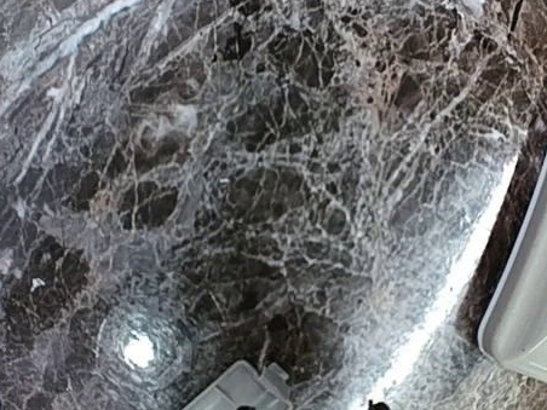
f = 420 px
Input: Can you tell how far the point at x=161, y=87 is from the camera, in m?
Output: about 0.123 m
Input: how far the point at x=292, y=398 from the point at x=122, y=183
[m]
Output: about 0.086 m
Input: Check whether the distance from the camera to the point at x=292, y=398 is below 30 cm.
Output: yes
